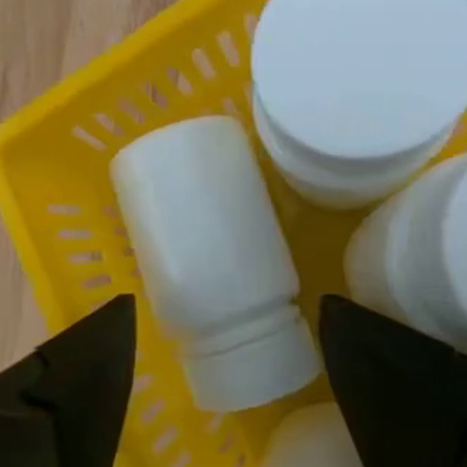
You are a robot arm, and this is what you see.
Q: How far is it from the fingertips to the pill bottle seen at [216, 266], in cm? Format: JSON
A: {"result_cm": 1.2}
